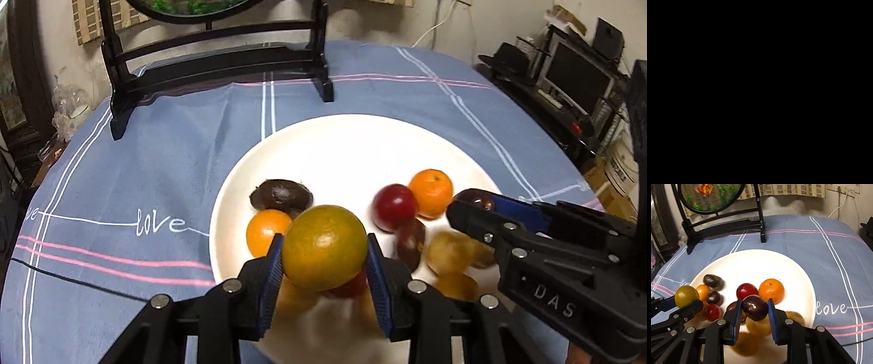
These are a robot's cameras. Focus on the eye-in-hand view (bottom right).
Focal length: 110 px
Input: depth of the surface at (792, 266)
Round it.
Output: ~20 cm.
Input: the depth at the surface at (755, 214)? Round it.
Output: ~90 cm.
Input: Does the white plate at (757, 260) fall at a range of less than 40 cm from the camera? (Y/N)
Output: Y.
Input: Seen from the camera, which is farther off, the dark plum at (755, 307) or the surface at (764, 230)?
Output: The surface at (764, 230).
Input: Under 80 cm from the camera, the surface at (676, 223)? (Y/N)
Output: N.
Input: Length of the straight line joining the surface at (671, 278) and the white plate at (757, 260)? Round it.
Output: ~32 cm.
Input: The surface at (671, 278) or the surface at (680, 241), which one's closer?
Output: The surface at (671, 278).
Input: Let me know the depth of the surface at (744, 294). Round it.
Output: ~17 cm.
